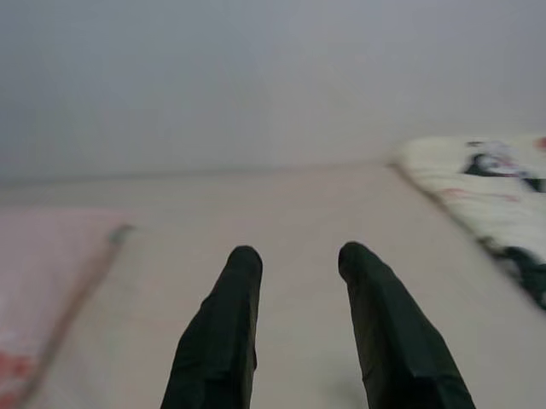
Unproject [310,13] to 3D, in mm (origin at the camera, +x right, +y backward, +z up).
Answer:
(77, -824, 452)

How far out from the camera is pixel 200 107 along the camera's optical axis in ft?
2.931

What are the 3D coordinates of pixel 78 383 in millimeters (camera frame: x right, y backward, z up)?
(-280, -482, -254)

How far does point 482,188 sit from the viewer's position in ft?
2.695

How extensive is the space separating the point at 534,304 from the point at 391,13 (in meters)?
0.708

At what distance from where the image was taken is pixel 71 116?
2.824 ft

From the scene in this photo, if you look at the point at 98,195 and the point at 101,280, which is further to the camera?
the point at 98,195

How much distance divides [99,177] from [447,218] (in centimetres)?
90.2

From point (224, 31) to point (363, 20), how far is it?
34.0 centimetres

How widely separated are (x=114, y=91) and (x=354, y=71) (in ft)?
1.992

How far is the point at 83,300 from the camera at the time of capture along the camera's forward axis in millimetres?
591

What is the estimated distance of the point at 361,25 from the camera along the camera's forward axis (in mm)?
852

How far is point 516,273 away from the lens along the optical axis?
0.631 meters

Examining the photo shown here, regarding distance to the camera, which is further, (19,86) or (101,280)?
(19,86)

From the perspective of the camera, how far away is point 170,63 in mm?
837

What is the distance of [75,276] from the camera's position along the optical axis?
1.825ft

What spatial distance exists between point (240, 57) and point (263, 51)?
2.30 inches

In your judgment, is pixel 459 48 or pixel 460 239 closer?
pixel 460 239

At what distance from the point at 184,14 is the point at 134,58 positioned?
15.9 cm

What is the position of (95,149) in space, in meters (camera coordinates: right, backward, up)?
(-0.478, -0.907, 0.140)

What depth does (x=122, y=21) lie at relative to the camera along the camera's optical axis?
2.592ft
